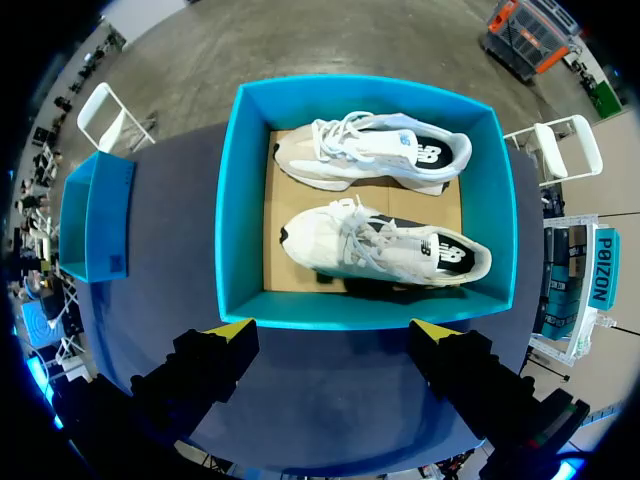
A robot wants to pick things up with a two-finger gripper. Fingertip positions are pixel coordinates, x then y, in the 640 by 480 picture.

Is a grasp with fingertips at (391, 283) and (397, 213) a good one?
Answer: Yes

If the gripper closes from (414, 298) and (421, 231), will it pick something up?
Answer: No

